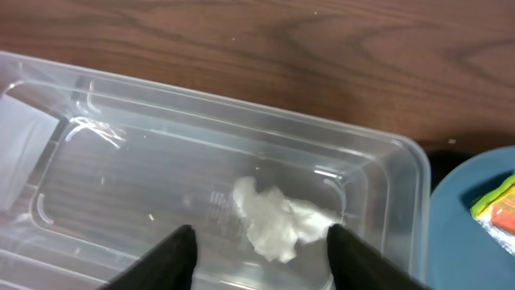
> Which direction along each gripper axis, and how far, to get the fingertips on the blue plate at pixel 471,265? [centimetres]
It's 18.3 centimetres to the right, 11.8 centimetres down and 8.4 centimetres forward.
